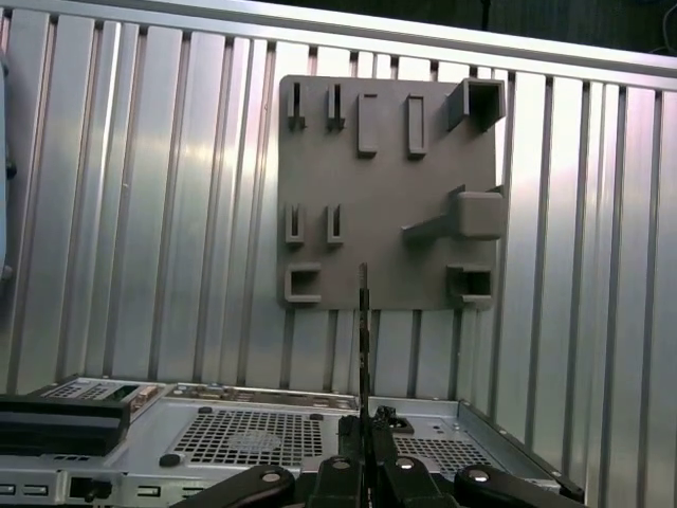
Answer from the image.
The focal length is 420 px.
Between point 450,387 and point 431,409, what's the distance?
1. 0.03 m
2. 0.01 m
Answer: 1
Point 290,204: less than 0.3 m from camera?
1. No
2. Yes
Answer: 1
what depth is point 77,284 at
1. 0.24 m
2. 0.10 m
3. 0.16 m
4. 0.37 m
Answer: 4
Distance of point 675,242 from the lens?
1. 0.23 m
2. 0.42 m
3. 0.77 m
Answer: 2
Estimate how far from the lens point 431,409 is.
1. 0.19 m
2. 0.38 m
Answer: 2
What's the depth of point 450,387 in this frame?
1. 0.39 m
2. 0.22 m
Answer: 1
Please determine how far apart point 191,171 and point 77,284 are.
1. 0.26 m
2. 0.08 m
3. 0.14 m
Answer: 3
